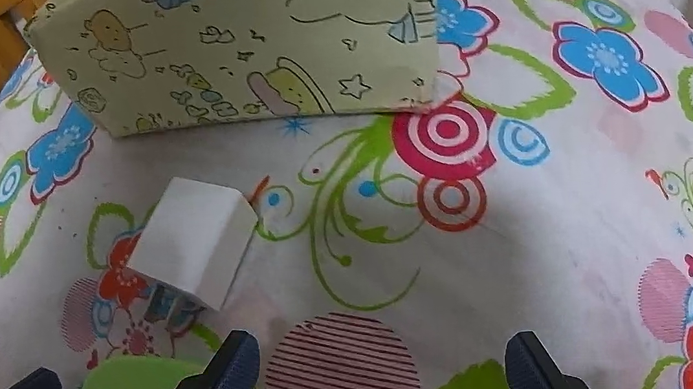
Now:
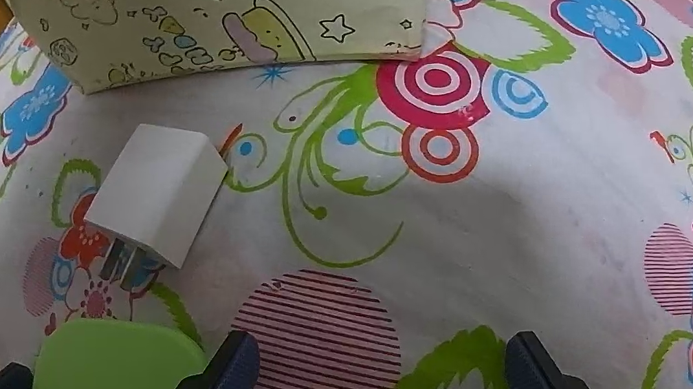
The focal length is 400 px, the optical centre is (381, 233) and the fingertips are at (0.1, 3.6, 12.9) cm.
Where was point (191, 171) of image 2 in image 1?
[227, 226]
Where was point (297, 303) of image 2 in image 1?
[328, 342]
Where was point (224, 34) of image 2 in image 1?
[248, 90]
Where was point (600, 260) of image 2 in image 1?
[598, 295]
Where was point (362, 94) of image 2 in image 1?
[379, 147]
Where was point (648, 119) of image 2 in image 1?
[644, 158]
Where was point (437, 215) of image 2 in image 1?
[449, 261]
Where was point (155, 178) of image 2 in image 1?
[193, 232]
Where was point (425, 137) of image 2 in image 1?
[438, 188]
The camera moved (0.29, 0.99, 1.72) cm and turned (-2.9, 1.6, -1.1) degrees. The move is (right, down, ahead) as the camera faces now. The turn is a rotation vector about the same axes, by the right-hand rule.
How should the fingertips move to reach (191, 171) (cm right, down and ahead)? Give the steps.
Match in image 1: (227, 226)
Lens distortion: too large to triangulate
Depth by eye ≈ 12.6 cm
Right of the camera ≈ -6.6 cm
Down from the camera ≈ -2.1 cm
Offset = (right, down, depth) − fingertips = (-6.6, -2.1, 12.6) − (0.1, 3.6, 12.9) = (-6.7, -5.7, -0.3) cm
Would the fingertips close on that exact spot? no
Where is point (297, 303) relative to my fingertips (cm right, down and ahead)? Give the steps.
Match in image 1: (328, 342)
Lens distortion: small
With the camera's turn undone = (328, 342) rotated by (2.9, -1.6, 1.1) degrees = (315, 320)
Disparity in x = 315 − 297 = 18 px
Pixels from centre = 315 − 381 = -66 px
Depth = (focal length × move right − pixels from centre × move ahead) ÷ disparity = (400 × 0.29 − (-66) × 1.72) ÷ 18 = (116 − (-113.52)) ÷ 18 = 229.52 ÷ 18 = 12.8 cm
Right of the camera = (x − centre x) × depth ÷ focal length = (297 − 381) × 12.8 ÷ 400 = -2.7 cm
Down from the camera = (y − centre y) × depth ÷ focal length = (303 − 233) × 12.8 ÷ 400 = 2.2 cm
Offset = (right, down, depth) − fingertips = (-2.7, 2.2, 12.8) − (0.1, 3.6, 12.9) = (-2.8, -1.4, -0.1) cm
Would the fingertips close on that exact spot? maybe
